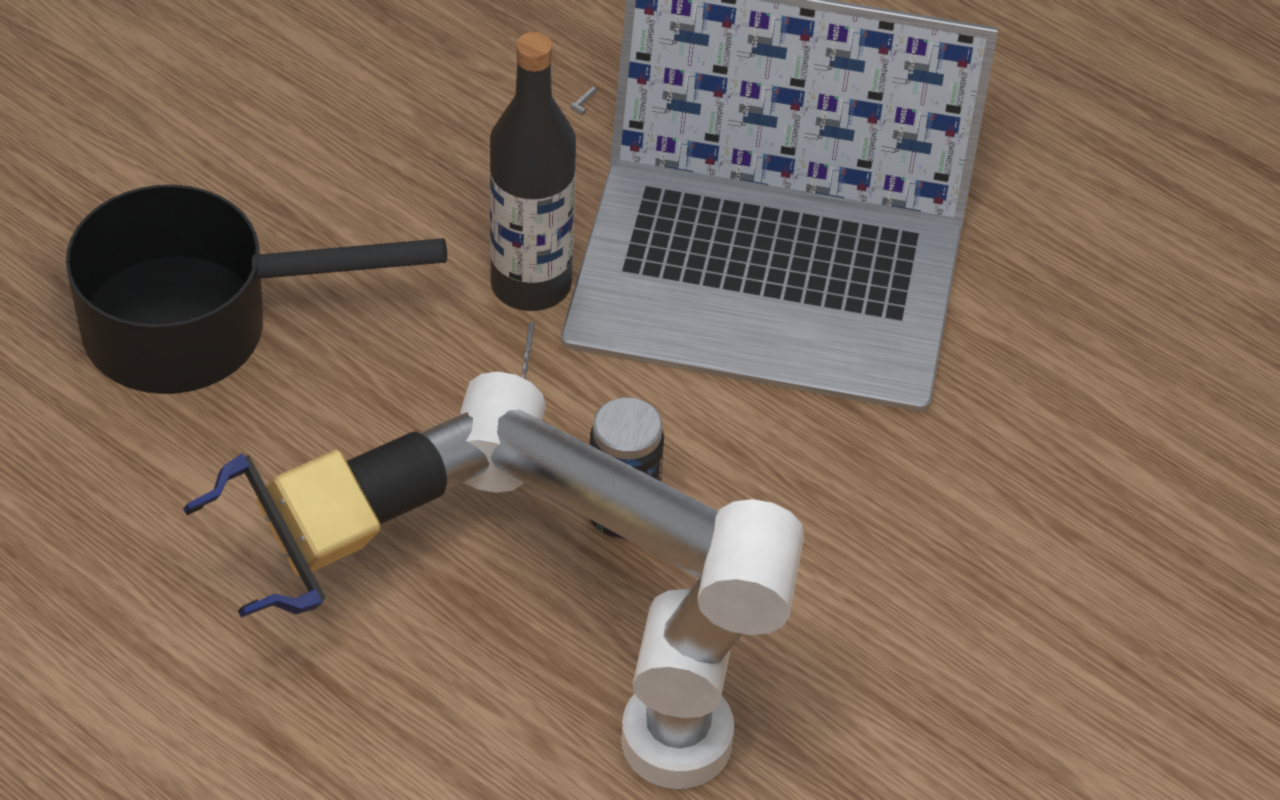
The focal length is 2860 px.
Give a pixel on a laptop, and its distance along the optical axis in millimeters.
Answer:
(785,194), 2720 millimeters

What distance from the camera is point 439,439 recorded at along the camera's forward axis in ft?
7.719

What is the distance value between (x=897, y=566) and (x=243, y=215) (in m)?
0.663

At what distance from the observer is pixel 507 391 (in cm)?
238.8

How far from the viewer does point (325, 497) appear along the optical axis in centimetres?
228.8

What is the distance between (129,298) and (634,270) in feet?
1.523

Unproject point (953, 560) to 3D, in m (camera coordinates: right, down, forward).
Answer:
(0.271, 0.139, 2.472)

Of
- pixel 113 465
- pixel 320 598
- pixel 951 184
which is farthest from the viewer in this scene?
pixel 951 184

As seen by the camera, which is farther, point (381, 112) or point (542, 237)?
point (381, 112)

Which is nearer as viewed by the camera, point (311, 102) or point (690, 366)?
point (690, 366)

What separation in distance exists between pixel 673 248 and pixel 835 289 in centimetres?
15.7

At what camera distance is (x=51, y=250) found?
265.8 cm

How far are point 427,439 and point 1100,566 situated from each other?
59.7 cm

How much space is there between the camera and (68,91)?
2790 millimetres

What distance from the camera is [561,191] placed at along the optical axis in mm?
2524

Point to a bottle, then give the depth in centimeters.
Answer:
(532, 188), 250.6 centimeters

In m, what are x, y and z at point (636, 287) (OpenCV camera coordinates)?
(-0.003, -0.104, 2.641)

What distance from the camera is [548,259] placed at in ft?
8.475

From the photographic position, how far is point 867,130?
2666 mm
